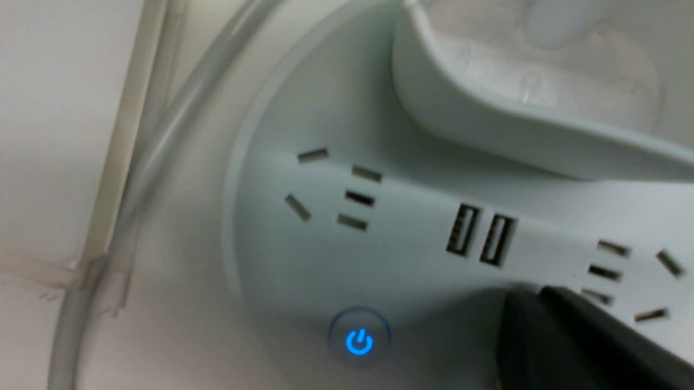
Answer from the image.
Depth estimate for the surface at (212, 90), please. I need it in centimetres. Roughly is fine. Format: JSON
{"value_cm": 14}
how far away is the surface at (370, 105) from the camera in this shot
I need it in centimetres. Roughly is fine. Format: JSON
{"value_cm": 12}
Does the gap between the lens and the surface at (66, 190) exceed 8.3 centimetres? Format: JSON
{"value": true}
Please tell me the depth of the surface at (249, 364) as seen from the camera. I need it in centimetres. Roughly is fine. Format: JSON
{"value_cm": 15}
